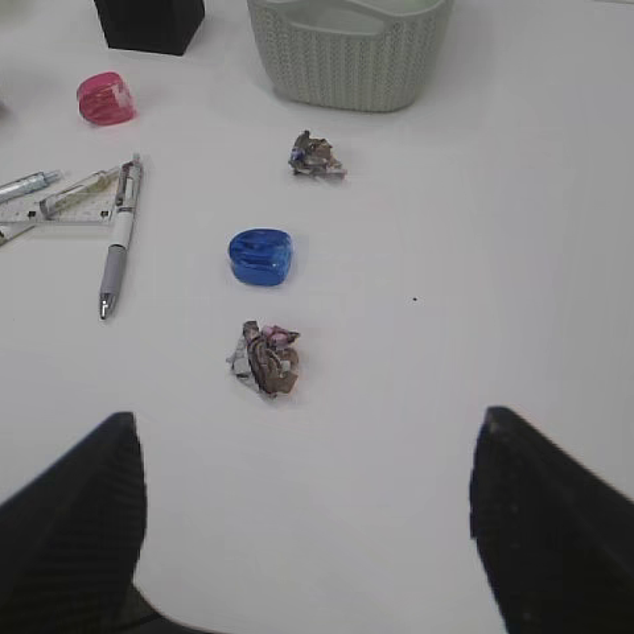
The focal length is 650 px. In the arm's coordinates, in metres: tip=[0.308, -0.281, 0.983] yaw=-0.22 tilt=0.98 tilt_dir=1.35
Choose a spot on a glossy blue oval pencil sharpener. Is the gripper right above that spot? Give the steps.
Glossy blue oval pencil sharpener: at (260, 251)
Where the gripper would land: (303, 593)
Offset right in the image ≈ -0.025 m
Offset up in the image ≈ 0.203 m
Image right, in the arm's axes = (cos(yaw), sin(yaw)) = (cos(-0.22), sin(-0.22)) = (0.976, -0.218)
Image up, in the arm's axes = (-sin(yaw), cos(yaw)) = (0.218, 0.976)
Move = offset right × image right + offset up × image up = -0.025 × (0.976, -0.218) + 0.203 × (0.218, 0.976) = (0.020, 0.204) m
New position = tip + move = (0.308, -0.281) + (0.020, 0.204) = (0.328, -0.077) m
Distance to move = √(0.020² + 0.204²) = 0.205 m
Lined up (within 0.02 m)? 0.205 ≥ 0.02, so no
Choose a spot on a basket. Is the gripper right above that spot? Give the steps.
Basket: at (333, 53)
Where the gripper would land: (303, 593)
Offset right in the image ≈ 0.028 m
Offset up in the image ≈ 0.358 m
Image right, in the arm's axes = (cos(yaw), sin(yaw)) = (cos(-0.22), sin(-0.22)) = (0.976, -0.218)
Image up, in the arm's axes = (-sin(yaw), cos(yaw)) = (0.218, 0.976)
Move = offset right × image right + offset up × image up = 0.028 × (0.976, -0.218) + 0.358 × (0.218, 0.976) = (0.105, 0.343) m
New position = tip + move = (0.308, -0.281) + (0.105, 0.343) = (0.413, 0.062) m
Distance to move = √(0.105² + 0.343²) = 0.359 m
Lined up (within 0.02 m)? 0.359 ≥ 0.02, so no
